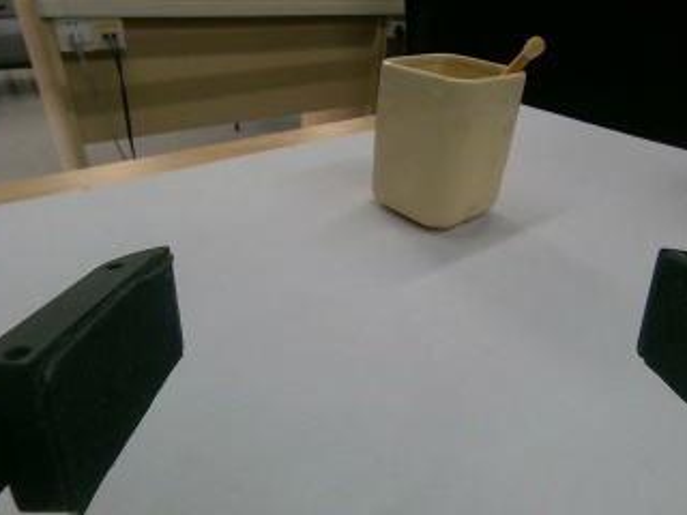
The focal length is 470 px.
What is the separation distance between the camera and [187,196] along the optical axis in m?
0.386

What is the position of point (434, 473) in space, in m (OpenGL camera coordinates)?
(0.037, -0.088, -0.187)

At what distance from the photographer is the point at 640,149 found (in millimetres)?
529

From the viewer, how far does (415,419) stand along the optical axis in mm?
208

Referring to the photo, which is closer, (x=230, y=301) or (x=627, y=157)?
(x=230, y=301)

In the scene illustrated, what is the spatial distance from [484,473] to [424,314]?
0.328 feet

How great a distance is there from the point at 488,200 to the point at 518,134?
239mm

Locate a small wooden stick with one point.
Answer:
[527,52]

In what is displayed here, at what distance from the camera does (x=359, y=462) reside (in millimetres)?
191

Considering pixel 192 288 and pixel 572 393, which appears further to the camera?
pixel 192 288

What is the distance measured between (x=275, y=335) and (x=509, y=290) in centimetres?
14.9

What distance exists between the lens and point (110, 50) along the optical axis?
1394 millimetres

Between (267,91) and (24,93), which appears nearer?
(267,91)

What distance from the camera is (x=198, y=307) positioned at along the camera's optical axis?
268 millimetres

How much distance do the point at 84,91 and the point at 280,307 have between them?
4.759 ft

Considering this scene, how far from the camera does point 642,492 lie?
18.1 centimetres

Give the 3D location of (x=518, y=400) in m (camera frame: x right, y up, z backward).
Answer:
(0.084, -0.068, -0.219)

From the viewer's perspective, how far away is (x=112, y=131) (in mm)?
1508
